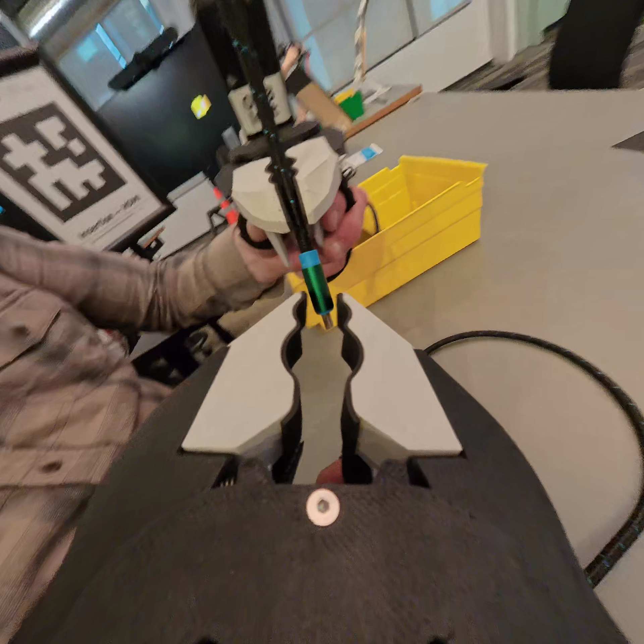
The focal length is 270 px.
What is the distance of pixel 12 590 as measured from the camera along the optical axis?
18.5 cm

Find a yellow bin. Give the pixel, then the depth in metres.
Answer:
(435, 216), 0.350 metres

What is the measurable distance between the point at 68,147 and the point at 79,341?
441 mm

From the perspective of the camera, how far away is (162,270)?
0.419m

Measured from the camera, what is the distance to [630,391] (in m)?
0.203

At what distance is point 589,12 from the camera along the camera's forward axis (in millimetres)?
769

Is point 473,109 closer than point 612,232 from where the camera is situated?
No

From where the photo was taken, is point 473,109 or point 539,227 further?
point 473,109

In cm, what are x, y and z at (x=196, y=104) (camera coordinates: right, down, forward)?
(-133.9, -231.8, 287.9)

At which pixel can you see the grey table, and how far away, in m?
(522,139), 0.556 m

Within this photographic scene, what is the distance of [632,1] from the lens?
636 mm

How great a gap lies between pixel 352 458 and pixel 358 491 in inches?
8.55

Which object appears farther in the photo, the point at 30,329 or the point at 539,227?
the point at 539,227

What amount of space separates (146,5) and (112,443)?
512.7 cm

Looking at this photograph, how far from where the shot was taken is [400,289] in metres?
0.408

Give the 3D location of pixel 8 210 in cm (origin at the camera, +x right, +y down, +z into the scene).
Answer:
(-52.4, -18.6, 45.1)

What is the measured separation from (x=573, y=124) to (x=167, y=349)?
0.876 metres

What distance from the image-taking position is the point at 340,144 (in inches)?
6.28

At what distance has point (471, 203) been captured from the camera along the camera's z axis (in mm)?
355
